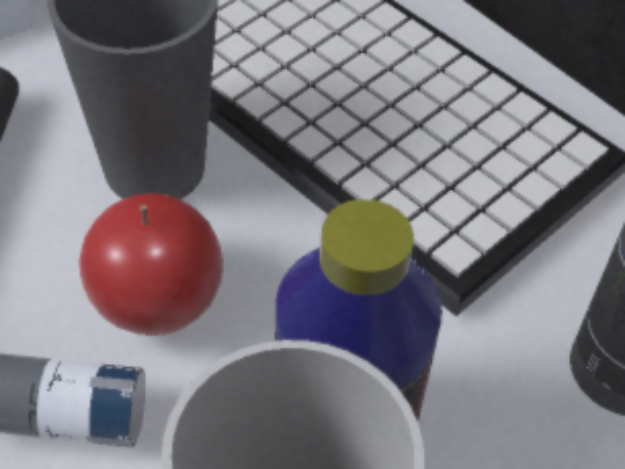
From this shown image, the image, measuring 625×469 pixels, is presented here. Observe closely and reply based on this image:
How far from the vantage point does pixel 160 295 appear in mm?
445

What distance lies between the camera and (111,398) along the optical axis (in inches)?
16.80

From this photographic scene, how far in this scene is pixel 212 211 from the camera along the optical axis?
0.530m

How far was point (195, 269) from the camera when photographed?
0.451 meters

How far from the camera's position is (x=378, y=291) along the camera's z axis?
13.92 inches

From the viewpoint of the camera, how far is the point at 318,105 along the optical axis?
1.816 feet

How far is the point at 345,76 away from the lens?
22.33 inches

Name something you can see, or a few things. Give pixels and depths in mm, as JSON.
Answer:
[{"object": "cup", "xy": [142, 87], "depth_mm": 457}, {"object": "battery", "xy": [64, 400], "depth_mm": 427}]
